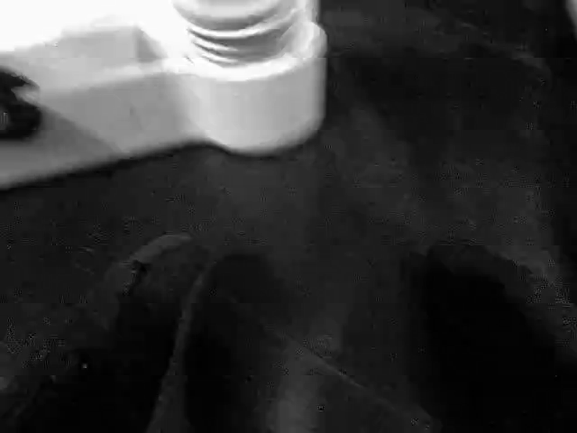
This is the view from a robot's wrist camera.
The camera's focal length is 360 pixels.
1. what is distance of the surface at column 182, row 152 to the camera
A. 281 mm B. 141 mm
B.
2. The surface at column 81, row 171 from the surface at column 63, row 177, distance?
7 mm
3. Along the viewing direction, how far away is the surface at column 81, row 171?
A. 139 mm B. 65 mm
A.
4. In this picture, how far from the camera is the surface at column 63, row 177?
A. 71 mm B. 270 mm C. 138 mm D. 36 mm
C.
